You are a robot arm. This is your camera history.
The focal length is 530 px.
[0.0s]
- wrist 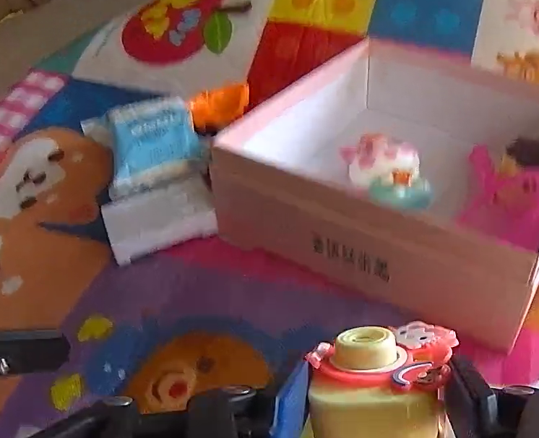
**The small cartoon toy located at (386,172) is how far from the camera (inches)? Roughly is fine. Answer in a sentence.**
It's roughly 13 in from the lens.

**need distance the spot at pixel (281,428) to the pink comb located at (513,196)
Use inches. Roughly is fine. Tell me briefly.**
Just about 11 in.

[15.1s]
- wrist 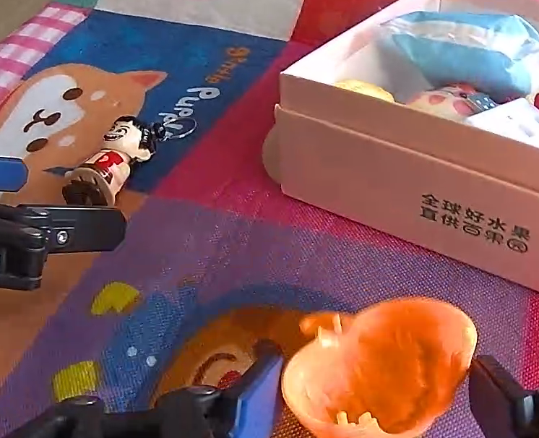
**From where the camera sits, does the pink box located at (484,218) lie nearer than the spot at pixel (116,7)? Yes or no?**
Yes

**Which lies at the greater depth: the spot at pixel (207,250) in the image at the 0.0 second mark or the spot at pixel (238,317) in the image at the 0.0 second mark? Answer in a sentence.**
The farther one is the spot at pixel (207,250) in the image at the 0.0 second mark.

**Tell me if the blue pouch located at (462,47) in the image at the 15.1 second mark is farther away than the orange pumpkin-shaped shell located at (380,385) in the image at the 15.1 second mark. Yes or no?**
Yes

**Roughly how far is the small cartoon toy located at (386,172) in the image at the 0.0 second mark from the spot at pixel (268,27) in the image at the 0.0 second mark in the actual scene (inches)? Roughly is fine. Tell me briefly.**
Close to 9 in.

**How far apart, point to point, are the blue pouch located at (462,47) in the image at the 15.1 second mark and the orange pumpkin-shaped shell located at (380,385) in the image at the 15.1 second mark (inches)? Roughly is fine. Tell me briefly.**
Roughly 8 in.

